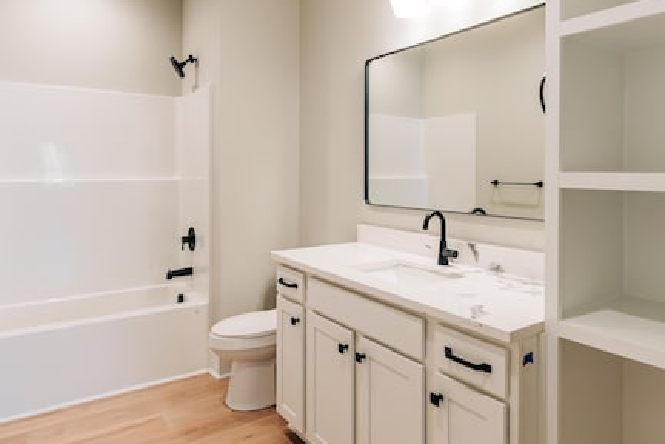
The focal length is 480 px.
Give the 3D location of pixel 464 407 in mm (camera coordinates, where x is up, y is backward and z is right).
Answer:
(-531, -1408, 380)

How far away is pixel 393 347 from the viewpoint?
1.65 metres

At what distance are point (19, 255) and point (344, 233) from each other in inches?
84.9

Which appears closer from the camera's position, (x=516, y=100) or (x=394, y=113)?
(x=516, y=100)

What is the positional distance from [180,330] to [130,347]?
0.31 meters

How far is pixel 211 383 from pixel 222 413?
42 centimetres

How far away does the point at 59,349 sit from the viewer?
279cm

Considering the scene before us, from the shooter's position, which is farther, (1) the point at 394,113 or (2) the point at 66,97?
(2) the point at 66,97

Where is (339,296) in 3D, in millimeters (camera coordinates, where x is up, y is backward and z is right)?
(-290, -1913, 29)

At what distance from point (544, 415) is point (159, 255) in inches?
120

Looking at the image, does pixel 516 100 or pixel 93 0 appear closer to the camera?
pixel 516 100

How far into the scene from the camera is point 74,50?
337cm

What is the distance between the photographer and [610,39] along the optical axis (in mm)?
1281

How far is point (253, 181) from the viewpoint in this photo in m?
3.14

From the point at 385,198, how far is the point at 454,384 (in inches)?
50.2

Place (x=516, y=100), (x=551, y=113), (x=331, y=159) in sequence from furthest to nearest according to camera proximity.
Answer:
(x=331, y=159) > (x=516, y=100) > (x=551, y=113)

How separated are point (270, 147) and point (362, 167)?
2.55 ft

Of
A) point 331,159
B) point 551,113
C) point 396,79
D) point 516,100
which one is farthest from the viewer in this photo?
point 331,159

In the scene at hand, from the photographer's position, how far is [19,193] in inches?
127

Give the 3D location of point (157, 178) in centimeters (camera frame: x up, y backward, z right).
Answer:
(34, -371, -133)

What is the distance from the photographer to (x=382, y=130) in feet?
8.37

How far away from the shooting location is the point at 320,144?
3.09 metres

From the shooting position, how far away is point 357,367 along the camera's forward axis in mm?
1833
